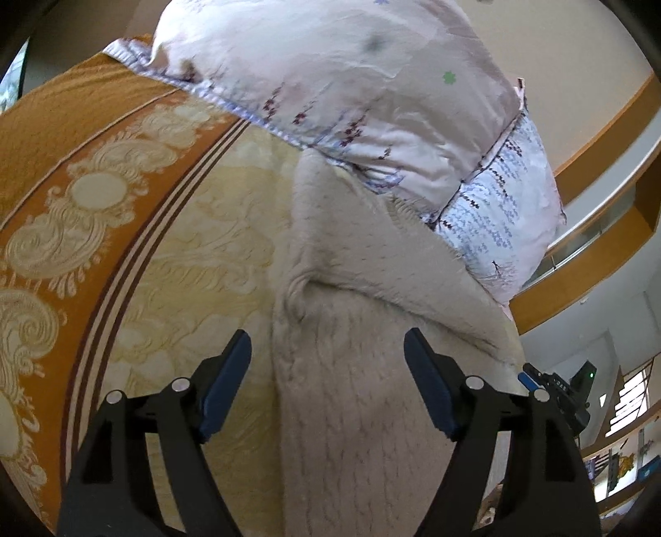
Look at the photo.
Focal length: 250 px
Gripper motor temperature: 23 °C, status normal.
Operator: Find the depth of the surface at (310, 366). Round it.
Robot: The surface at (310, 366) sits about 0.14 m away.
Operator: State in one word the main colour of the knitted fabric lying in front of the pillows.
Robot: Beige
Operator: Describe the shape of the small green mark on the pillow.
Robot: Like a clover or flower
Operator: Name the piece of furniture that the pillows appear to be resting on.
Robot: A bed
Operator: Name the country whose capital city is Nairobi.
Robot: Nairobi is the capital city of Kenya.
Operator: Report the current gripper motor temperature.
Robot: The gripper motor temperature is 23 °C.
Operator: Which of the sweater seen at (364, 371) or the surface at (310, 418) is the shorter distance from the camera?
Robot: The closer one is the surface at (310, 418).
